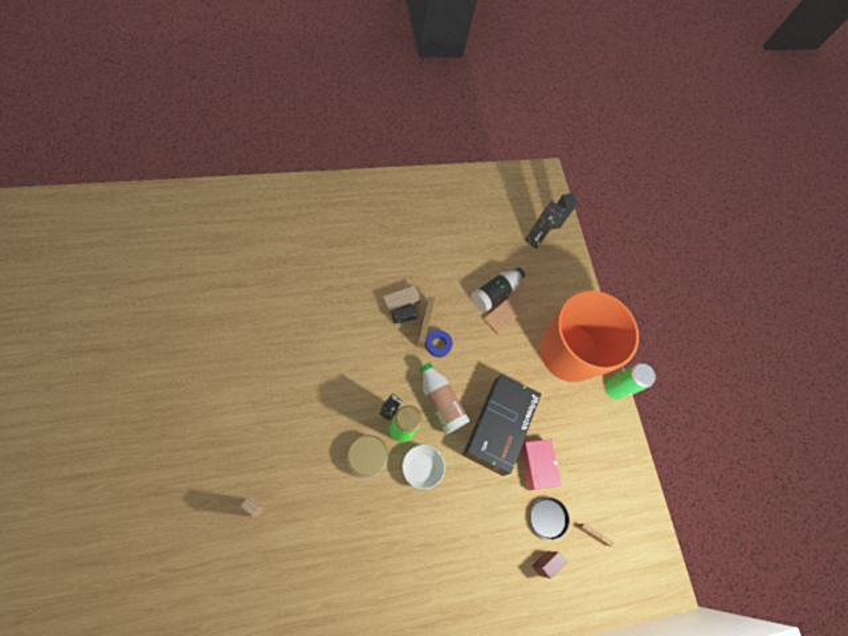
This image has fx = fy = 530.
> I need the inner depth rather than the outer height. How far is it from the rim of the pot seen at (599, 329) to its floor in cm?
15.6
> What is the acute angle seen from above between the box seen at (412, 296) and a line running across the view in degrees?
24
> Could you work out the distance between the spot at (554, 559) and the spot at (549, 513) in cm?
10.8
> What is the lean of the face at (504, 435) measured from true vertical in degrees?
90
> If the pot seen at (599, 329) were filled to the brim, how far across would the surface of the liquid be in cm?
16.9
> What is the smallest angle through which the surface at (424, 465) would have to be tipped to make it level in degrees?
1
